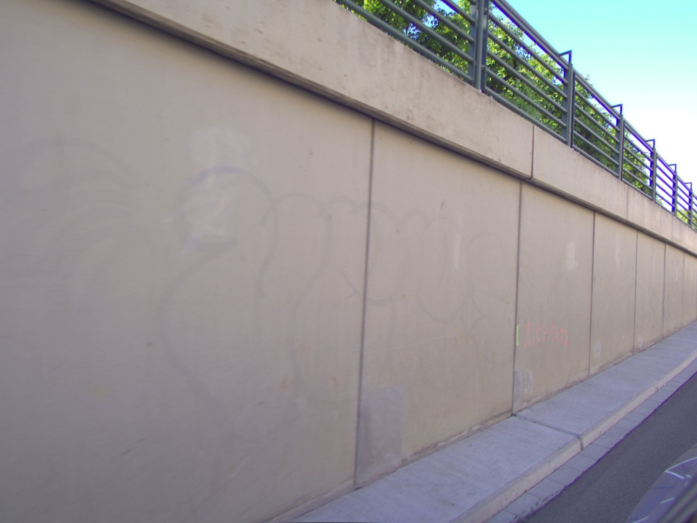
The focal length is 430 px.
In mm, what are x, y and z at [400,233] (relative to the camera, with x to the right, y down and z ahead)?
(356, -183, 2967)

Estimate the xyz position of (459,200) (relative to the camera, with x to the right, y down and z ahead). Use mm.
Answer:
(876, -463, 3448)

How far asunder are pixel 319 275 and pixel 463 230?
4.88 feet

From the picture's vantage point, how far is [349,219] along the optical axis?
8.69 ft

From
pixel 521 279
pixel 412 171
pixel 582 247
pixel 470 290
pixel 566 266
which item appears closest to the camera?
pixel 412 171

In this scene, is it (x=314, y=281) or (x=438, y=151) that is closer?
(x=314, y=281)

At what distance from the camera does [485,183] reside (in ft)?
12.1

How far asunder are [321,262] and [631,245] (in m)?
5.91

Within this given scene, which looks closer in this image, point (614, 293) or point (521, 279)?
point (521, 279)

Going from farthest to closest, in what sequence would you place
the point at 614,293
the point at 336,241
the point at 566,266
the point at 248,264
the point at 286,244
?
the point at 614,293, the point at 566,266, the point at 336,241, the point at 286,244, the point at 248,264

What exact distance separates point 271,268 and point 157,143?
0.80m

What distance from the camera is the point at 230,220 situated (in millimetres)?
2086

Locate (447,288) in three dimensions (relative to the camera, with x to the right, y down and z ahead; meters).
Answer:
(0.75, 0.20, 3.32)

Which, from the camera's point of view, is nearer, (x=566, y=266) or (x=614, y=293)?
(x=566, y=266)

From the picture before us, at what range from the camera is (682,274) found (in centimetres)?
923

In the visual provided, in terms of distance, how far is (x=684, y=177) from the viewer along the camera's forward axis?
9.60 meters

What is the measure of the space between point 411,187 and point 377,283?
72cm

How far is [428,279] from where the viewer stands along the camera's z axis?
3.15 metres

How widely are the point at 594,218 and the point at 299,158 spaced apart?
4.49 m

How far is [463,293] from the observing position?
346 cm

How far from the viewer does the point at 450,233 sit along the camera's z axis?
333cm

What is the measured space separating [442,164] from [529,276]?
1.64 meters

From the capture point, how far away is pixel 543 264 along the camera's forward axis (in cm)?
444
